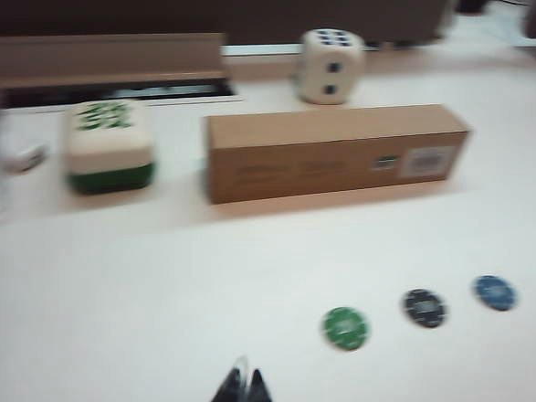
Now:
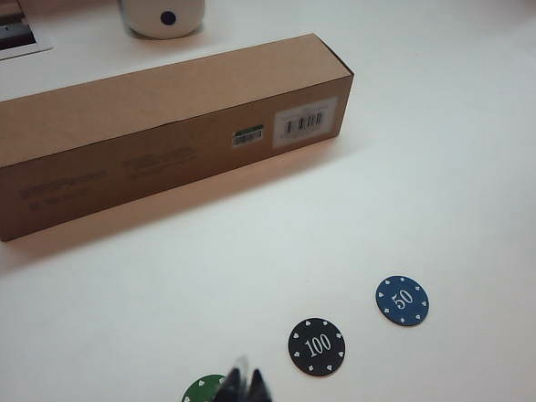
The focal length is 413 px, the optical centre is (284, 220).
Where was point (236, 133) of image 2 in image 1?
[378, 159]
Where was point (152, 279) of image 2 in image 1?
[307, 241]
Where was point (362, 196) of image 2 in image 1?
[466, 221]
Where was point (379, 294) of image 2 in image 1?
[474, 285]
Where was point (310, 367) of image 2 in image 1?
[417, 319]
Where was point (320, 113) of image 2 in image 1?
[439, 157]
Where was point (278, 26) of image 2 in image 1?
[405, 105]
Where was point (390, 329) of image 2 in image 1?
[483, 309]
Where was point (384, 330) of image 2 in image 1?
[479, 308]
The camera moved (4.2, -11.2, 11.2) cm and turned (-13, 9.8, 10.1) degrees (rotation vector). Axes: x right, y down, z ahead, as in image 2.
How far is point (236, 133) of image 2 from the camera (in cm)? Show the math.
Same point in image 1: (378, 159)
Lens distortion: small
Without the rotation = (378, 159) rotated by (13, -9.8, -10.1) degrees = (288, 51)
Parallax in y = 51 − 133 = -82 px
Pixels from centre = 51 − 220 = -169 px
Depth = (focal length × move down − pixels from centre × move ahead) ÷ parallax = (413 × (-11.2) − (-169) × 11.2) ÷ (-82) = (-4625.6 − (-1892.8)) ÷ (-82) = -2732.8 ÷ (-82) = 33.3 cm
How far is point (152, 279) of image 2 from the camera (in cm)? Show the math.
Same point in image 1: (307, 241)
Lens distortion: small
Without the rotation = (307, 241) rotated by (13, -9.8, -10.1) degrees = (231, 149)
Parallax in y = 149 − 279 = -130 px
Pixels from centre = 149 − 220 = -71 px
Depth = (focal length × move down − pixels from centre × move ahead) ÷ parallax = (413 × (-11.2) − (-71) × 11.2) ÷ (-130) = (-4625.6 − (-795.2)) ÷ (-130) = -3830.4 ÷ (-130) = 29.5 cm
